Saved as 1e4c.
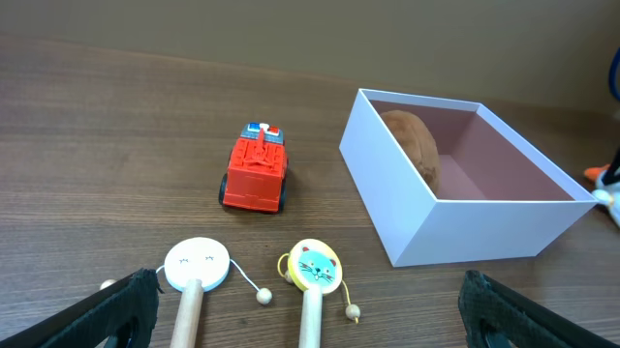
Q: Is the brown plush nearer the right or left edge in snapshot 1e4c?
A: Right.
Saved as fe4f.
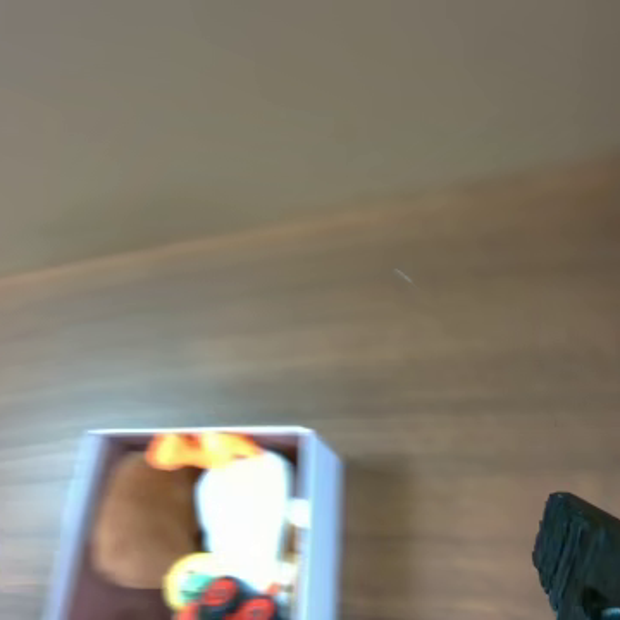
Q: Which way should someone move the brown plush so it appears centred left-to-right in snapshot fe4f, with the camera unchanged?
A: Right.
